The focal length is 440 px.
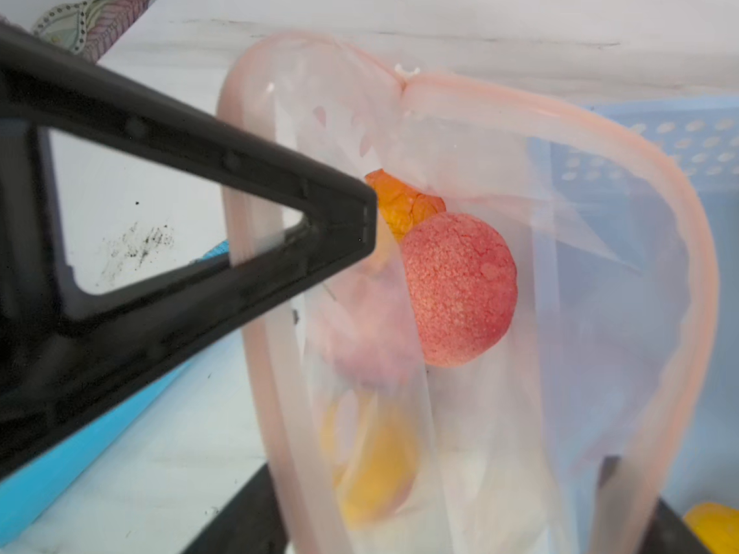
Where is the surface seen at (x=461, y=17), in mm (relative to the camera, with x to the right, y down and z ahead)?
(76, -201, 337)

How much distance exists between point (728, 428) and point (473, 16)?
322mm

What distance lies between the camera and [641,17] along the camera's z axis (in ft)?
0.960

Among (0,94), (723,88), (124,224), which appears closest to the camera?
(0,94)

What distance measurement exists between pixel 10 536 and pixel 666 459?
1.257 feet

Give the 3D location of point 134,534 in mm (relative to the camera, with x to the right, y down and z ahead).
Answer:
(-138, 143, 304)

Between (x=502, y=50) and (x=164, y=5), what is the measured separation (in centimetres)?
32.4

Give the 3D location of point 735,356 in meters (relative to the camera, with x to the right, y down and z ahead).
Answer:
(0.209, 0.043, 0.221)

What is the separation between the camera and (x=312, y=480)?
87 millimetres

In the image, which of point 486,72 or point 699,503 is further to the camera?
point 486,72

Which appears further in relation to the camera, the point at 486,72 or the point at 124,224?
the point at 124,224

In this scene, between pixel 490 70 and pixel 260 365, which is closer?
pixel 260 365

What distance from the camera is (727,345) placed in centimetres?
22.3

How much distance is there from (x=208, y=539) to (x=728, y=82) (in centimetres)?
37.4

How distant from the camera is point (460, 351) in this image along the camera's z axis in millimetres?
194

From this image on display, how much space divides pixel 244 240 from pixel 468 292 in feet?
0.394

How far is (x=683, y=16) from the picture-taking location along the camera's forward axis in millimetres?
283

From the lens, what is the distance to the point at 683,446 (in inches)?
8.68

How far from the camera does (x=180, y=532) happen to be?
296mm

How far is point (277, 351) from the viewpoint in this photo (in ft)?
0.285

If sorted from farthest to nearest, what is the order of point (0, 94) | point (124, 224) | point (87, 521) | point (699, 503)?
point (124, 224) > point (87, 521) > point (699, 503) > point (0, 94)

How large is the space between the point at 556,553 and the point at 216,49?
43.4cm

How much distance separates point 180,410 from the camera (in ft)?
1.039
